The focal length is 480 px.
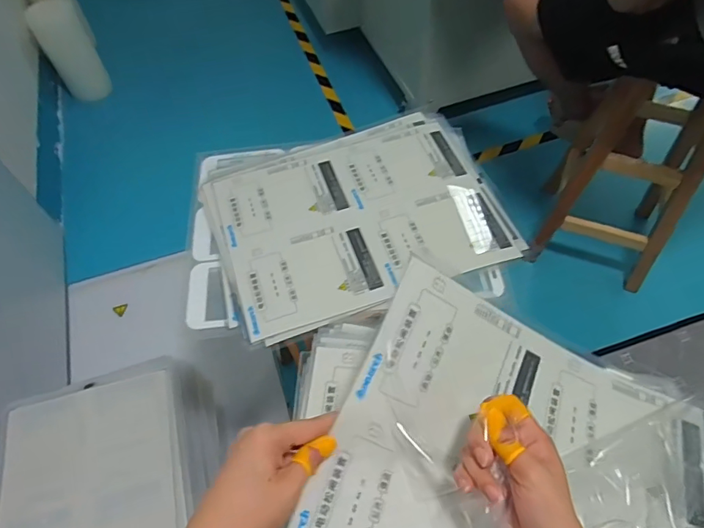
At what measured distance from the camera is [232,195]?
72.0 cm

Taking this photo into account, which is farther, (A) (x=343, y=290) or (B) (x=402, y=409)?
(A) (x=343, y=290)

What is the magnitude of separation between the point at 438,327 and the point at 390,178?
342mm

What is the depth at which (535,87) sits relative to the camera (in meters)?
1.250

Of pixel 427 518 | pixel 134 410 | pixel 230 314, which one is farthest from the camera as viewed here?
pixel 134 410

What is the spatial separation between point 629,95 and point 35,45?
1920 millimetres

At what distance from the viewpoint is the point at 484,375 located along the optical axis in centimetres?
45.7

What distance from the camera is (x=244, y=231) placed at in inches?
26.91

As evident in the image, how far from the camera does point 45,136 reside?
1710 millimetres

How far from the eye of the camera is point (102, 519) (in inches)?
31.58

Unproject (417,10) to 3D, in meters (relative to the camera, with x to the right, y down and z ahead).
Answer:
(0.178, -0.693, 1.322)

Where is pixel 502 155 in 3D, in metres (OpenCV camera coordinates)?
(0.494, -0.357, 1.589)

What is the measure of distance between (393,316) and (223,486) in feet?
0.603

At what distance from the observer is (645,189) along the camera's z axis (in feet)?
4.435

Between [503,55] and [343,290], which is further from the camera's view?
[503,55]

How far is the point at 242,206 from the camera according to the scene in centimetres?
70.7

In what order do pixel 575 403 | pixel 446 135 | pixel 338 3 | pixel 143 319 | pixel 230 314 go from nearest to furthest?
pixel 575 403
pixel 230 314
pixel 446 135
pixel 143 319
pixel 338 3

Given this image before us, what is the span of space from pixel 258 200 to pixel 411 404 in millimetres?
413

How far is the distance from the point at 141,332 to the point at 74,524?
2.608 feet

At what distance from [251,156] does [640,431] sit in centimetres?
63.3

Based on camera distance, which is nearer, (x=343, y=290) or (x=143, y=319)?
(x=343, y=290)

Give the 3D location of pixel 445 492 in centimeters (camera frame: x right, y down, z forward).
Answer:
(8.1, 19.7, 41.8)

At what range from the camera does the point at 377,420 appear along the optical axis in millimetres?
410
